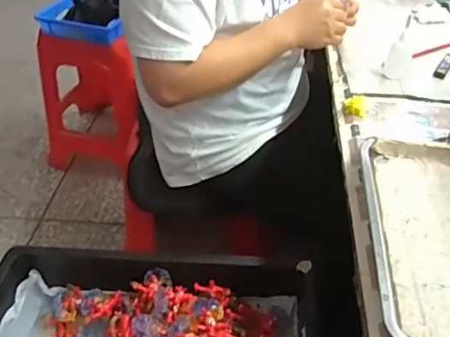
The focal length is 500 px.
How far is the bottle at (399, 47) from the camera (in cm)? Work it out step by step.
Endpoints: (413, 14), (382, 75)
True span ≈ 11.4 cm
Span in pixels = √((413 − 382)² + (75 − 14)²) = 68 px
Depth = focal length × true span ÷ span in pixels = 500 × 11.4 ÷ 68 = 83.8 cm
